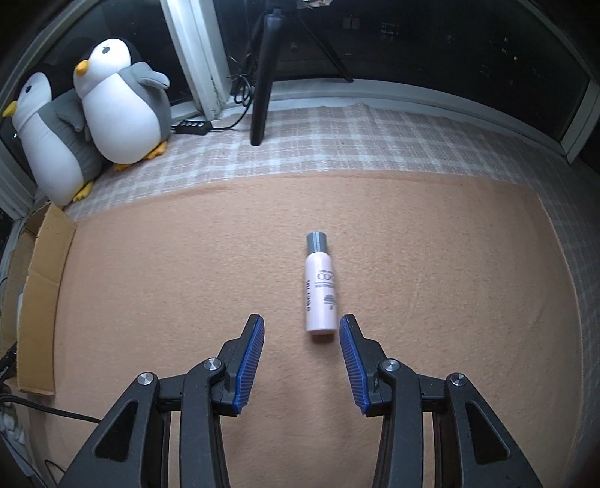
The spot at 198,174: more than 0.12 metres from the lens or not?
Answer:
Yes
